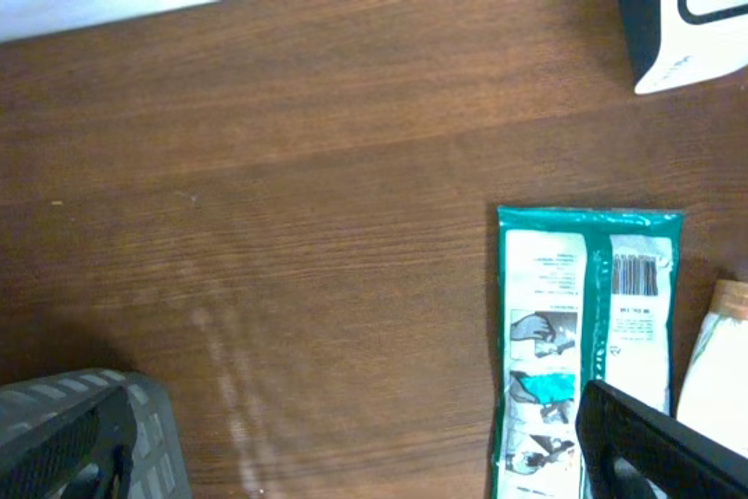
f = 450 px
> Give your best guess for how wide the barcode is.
33 mm
